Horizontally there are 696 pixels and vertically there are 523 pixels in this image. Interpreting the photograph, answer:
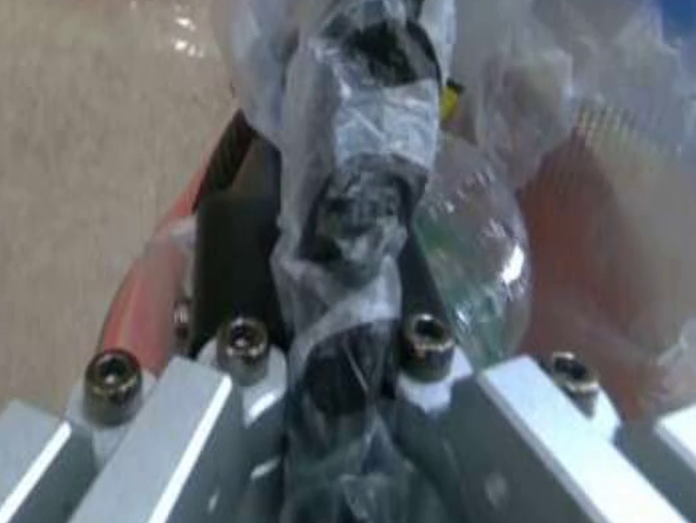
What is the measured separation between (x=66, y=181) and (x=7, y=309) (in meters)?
0.090

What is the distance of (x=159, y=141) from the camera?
1.772 ft

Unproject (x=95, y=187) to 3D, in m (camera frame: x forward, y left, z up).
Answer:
(0.501, 0.200, 0.043)

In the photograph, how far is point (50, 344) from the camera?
17.85 inches

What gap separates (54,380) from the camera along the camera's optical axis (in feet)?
1.472

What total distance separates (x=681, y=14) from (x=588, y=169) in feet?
0.126

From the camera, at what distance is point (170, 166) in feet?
1.764

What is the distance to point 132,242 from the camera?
19.83 inches

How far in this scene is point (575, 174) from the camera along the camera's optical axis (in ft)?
0.675

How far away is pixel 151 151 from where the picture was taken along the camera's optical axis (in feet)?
1.750

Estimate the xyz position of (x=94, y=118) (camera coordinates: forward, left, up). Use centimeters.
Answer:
(51.6, 20.9, 8.8)

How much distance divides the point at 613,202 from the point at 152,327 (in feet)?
0.476

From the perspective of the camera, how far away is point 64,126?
1.645 feet

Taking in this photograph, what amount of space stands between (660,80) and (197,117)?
431 millimetres

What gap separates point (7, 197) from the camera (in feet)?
1.523

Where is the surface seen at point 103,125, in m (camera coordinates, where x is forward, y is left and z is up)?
(0.519, 0.201, 0.084)
